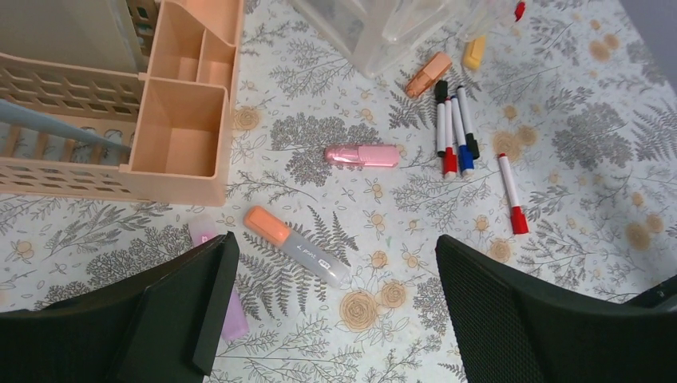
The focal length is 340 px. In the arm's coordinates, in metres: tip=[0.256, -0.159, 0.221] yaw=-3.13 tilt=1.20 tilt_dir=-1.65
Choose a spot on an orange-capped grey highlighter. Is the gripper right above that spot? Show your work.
Orange-capped grey highlighter: pixel (295, 246)
Spot straight below the gripper: (288, 277)
Gap right in the image ~ 0.004 m
Gap up in the image ~ 0.029 m
Image right, in the arm's axes = (cos(yaw), sin(yaw)) = (cos(-3.13), sin(-3.13)) = (-1.000, -0.012)
Image up, in the arm's axes = (-sin(yaw), cos(yaw)) = (0.012, -1.000)
Move = gap right * image right + gap up * image up = 0.004 * (-1.000, -0.012) + 0.029 * (0.012, -1.000) = (-0.004, -0.029) m
Target = tip + move = (0.256, -0.159) + (-0.004, -0.029) = (0.252, -0.188) m
Distance to move = sqrt((-0.004)**2 + (-0.029)**2) = 0.029 m
Lined up (within 0.02 m)? 0.029 >= 0.02, so no
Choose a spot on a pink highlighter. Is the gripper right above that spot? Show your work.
Pink highlighter: pixel (363, 155)
Spot straight below the gripper: (288, 277)
Gap right in the image ~ 0.076 m
Gap up in the image ~ 0.133 m
Image right, in the arm's axes = (cos(yaw), sin(yaw)) = (cos(-3.13), sin(-3.13)) = (-1.000, -0.012)
Image up, in the arm's axes = (-sin(yaw), cos(yaw)) = (0.012, -1.000)
Move = gap right * image right + gap up * image up = 0.076 * (-1.000, -0.012) + 0.133 * (0.012, -1.000) = (-0.074, -0.134) m
Target = tip + move = (0.256, -0.159) + (-0.074, -0.134) = (0.182, -0.293) m
Distance to move = sqrt((-0.074)**2 + (-0.134)**2) = 0.153 m
Lined up (within 0.02 m)? 0.153 >= 0.02, so no
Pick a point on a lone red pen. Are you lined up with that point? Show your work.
Lone red pen: pixel (511, 191)
Spot straight below the gripper: (288, 277)
Gap right in the image ~ 0.269 m
Gap up in the image ~ 0.108 m
Image right, in the arm's axes = (cos(yaw), sin(yaw)) = (cos(-3.13), sin(-3.13)) = (-1.000, -0.012)
Image up, in the arm's axes = (-sin(yaw), cos(yaw)) = (0.012, -1.000)
Move = gap right * image right + gap up * image up = 0.269 * (-1.000, -0.012) + 0.108 * (0.012, -1.000) = (-0.268, -0.111) m
Target = tip + move = (0.256, -0.159) + (-0.268, -0.111) = (-0.012, -0.270) m
Distance to move = sqrt((-0.268)**2 + (-0.111)**2) = 0.290 m
Lined up (within 0.02 m)? 0.290 >= 0.02, so no
